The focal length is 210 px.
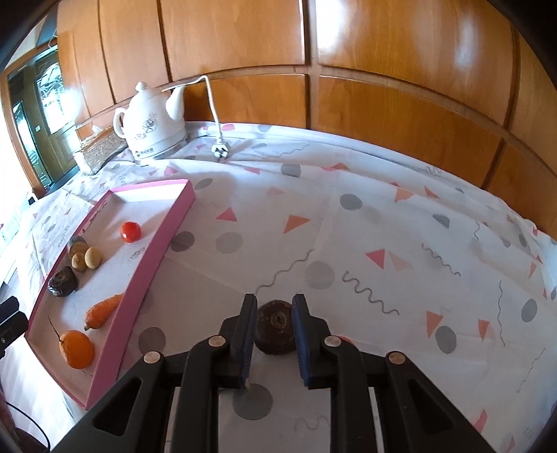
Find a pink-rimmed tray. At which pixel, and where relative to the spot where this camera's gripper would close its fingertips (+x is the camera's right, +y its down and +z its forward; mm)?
(160, 240), offset (-126, -40, 84)

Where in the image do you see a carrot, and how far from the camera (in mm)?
(104, 309), 161 mm

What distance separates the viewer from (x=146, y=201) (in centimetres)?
29.7

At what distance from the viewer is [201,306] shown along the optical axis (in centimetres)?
18.6

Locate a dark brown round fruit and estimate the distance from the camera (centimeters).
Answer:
(274,328), 15.3 centimeters

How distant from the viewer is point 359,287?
195 mm

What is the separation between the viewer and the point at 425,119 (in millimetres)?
255

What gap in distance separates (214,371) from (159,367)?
2.1 centimetres

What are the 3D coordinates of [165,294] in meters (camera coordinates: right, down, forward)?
(-0.109, 0.052, 0.193)

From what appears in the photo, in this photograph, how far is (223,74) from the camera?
35.7cm

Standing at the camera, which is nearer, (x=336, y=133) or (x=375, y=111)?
(x=375, y=111)

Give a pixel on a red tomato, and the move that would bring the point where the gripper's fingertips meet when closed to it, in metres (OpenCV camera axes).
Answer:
(131, 231), offset (-0.179, -0.052, 0.096)

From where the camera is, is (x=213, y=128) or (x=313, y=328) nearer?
(x=313, y=328)

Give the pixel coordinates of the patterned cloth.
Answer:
(383, 227)

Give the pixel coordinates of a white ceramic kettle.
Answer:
[153, 125]

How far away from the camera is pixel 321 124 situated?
365 millimetres

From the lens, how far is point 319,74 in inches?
11.59

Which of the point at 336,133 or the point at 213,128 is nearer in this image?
the point at 336,133

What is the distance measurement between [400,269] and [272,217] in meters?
0.16

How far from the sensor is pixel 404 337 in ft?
0.51

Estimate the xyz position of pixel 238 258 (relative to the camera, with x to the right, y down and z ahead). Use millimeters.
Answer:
(-37, 15, 222)

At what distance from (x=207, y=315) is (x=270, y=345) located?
2.62 inches

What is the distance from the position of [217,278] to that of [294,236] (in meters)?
0.10
